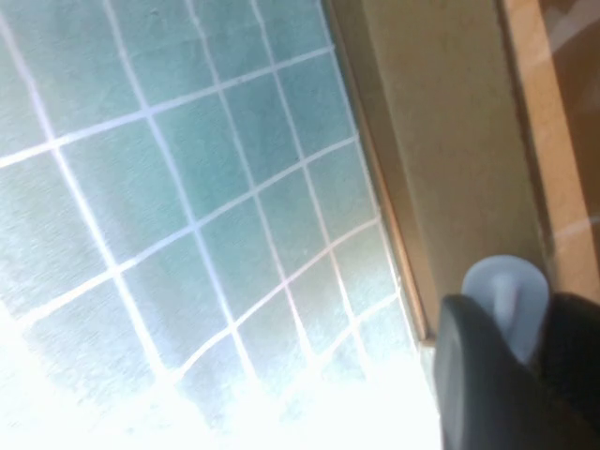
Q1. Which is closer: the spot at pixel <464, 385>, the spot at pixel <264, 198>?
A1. the spot at pixel <464, 385>

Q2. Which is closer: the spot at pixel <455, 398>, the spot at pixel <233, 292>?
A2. the spot at pixel <455, 398>

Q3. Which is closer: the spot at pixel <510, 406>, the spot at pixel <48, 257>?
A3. the spot at pixel <510, 406>

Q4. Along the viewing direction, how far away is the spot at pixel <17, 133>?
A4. about 18.2cm

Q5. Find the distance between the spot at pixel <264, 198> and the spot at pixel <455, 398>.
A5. about 19.6cm

